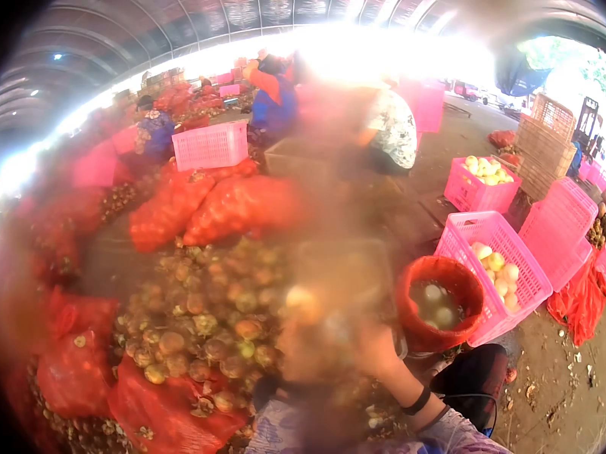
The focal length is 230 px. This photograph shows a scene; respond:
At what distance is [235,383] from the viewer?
649 millimetres

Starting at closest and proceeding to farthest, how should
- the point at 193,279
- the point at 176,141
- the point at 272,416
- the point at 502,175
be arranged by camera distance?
1. the point at 272,416
2. the point at 193,279
3. the point at 502,175
4. the point at 176,141

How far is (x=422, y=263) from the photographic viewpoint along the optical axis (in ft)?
2.36

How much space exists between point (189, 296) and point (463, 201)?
153.5 centimetres

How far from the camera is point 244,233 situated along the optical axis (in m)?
1.30

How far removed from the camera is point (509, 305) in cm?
65.0

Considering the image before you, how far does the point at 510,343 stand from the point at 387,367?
993 millimetres

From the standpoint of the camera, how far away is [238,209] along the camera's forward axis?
1255 millimetres

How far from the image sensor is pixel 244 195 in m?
1.25

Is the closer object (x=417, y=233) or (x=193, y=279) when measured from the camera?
(x=193, y=279)

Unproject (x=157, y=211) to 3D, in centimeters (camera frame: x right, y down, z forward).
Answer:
(-88.5, -9.5, 121.8)

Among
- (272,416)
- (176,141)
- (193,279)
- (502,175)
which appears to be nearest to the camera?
(272,416)

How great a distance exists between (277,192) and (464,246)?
100.4 centimetres

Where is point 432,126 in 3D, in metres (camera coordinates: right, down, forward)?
(1.450, -1.163, 2.183)

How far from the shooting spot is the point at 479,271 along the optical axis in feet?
2.09

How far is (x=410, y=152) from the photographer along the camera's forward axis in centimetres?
126.3

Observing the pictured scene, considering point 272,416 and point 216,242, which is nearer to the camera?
point 272,416

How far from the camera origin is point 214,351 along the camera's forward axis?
2.159ft

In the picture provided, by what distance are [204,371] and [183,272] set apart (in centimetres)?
44.9

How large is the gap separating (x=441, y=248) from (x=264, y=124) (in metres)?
1.61

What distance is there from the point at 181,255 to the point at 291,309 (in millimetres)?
1043

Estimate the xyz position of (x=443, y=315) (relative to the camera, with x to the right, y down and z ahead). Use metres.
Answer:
(0.503, 0.322, 0.684)
